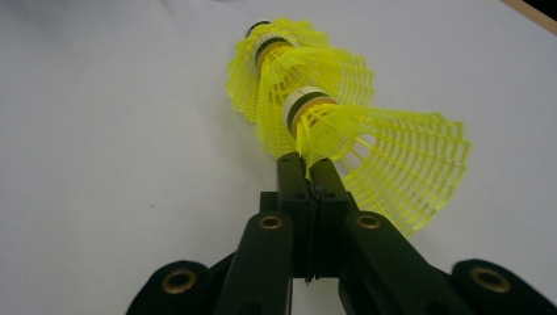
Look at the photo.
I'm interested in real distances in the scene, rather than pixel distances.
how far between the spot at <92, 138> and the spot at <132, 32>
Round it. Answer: Roughly 10cm.
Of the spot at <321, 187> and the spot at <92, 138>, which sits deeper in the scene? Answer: The spot at <92, 138>.
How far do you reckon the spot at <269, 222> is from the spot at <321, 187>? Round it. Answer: Roughly 2cm.
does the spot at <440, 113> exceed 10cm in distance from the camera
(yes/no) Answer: Yes.
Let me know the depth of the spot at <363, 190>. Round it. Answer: Roughly 15cm.
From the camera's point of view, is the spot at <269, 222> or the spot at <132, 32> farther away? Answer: The spot at <132, 32>.
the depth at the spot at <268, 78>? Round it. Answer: Roughly 15cm.
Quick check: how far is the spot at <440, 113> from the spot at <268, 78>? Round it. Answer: Roughly 13cm.
